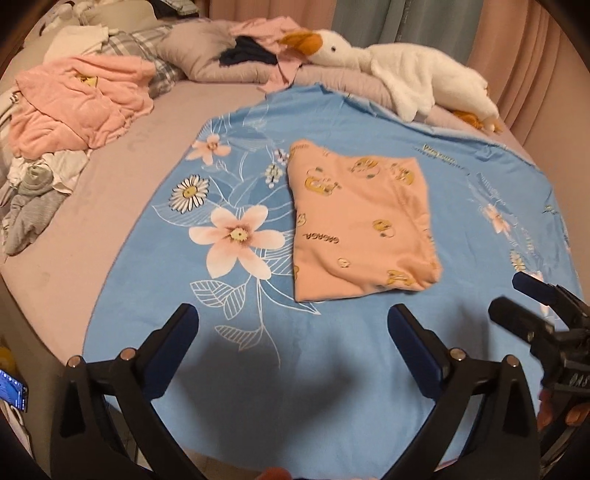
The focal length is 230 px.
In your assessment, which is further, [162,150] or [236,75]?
[236,75]

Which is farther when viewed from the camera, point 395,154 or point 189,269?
point 395,154

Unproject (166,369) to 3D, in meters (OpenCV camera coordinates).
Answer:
(-0.051, 0.050, 0.068)

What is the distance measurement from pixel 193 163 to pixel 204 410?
334 millimetres

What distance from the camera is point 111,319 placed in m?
0.171

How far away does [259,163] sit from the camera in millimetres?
330

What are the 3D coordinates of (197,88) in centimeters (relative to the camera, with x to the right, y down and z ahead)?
(-30.5, -47.7, 53.3)

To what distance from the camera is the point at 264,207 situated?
281mm

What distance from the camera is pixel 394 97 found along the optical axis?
0.478 metres

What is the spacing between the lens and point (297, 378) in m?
0.171

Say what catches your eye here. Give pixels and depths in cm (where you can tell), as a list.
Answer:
- white plush goose (398, 70): 47.3 cm
- blue floral sheet (240, 362): 17.4 cm
- phone (13, 391)

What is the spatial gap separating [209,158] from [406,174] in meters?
0.298

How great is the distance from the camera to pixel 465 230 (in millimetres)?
303

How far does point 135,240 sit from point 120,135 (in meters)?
0.362

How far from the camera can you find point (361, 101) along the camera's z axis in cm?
48.1

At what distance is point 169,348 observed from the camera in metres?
0.075

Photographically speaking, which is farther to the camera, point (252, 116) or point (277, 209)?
point (252, 116)
